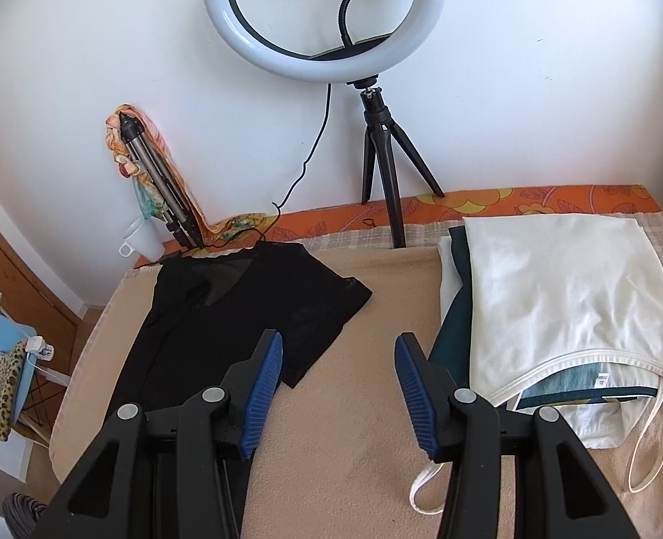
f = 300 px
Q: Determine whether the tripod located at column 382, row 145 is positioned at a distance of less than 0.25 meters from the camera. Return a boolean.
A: False
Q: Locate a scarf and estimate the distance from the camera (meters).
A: column 150, row 190, 0.457 meters
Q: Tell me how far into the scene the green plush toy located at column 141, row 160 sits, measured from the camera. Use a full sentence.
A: This image doesn't seem to have a green plush toy in it.
